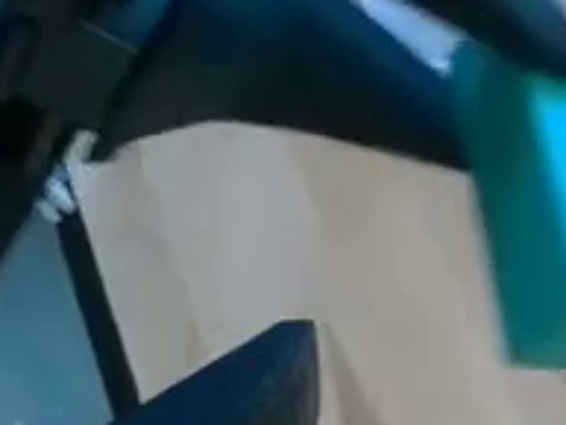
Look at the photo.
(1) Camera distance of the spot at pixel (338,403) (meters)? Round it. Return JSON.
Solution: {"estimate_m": 0.42}
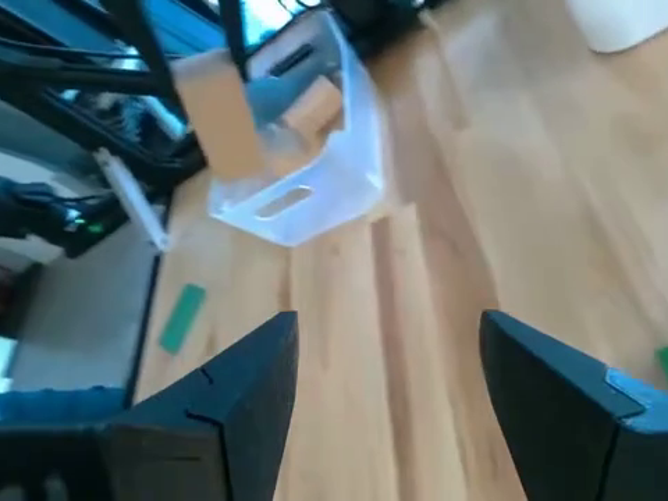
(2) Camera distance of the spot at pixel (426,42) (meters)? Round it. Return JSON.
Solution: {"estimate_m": 0.44}
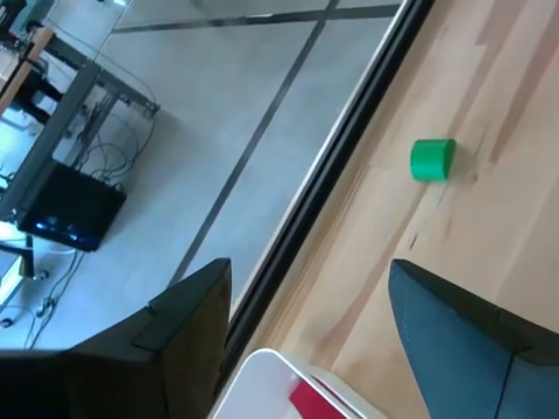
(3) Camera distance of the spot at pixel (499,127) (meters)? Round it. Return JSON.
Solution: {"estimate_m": 0.32}
